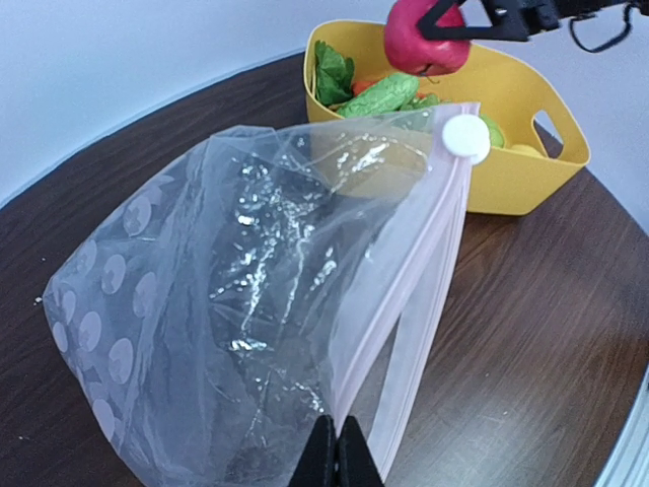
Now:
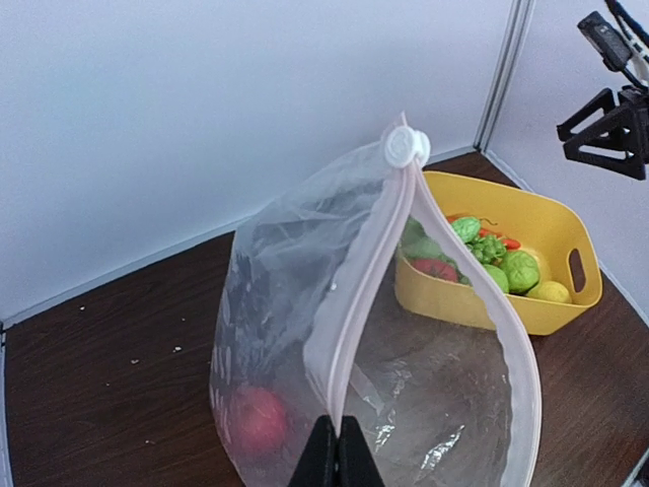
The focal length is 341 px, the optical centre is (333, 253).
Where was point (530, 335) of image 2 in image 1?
[503, 217]
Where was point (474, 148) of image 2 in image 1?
hidden
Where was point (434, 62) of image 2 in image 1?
out of view
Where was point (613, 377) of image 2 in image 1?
[604, 267]
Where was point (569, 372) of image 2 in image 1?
[557, 262]
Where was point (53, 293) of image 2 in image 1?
out of view
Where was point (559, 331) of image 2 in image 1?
[537, 209]
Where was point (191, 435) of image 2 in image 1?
[67, 419]
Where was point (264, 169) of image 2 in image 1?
[134, 52]
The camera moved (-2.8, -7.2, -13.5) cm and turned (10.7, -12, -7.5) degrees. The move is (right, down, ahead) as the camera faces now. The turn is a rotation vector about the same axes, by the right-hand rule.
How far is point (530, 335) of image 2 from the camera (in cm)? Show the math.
Match in image 1: (503, 217)
Lens distortion: too large to triangulate
Depth by eye ≈ 45.9 cm
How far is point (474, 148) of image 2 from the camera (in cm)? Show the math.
Match in image 1: hidden, so can't triangulate
Depth by eye ≈ 77.1 cm
